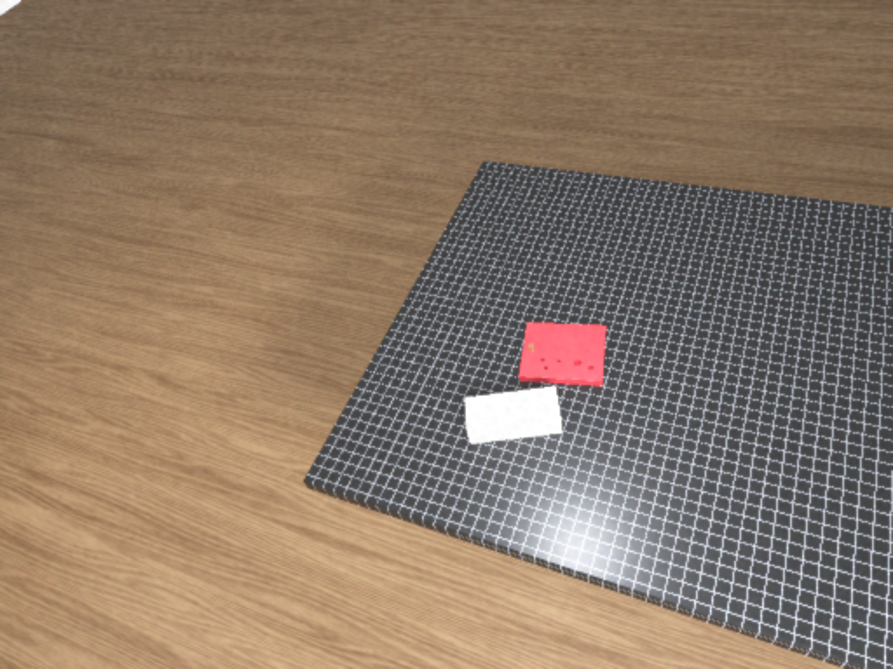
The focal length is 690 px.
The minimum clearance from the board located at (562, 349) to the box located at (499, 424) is 33 millimeters.
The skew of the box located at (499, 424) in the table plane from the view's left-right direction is 2 degrees.
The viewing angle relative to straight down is 40 degrees.
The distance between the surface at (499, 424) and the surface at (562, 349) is 189 millimeters.
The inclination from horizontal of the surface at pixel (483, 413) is 0 degrees.
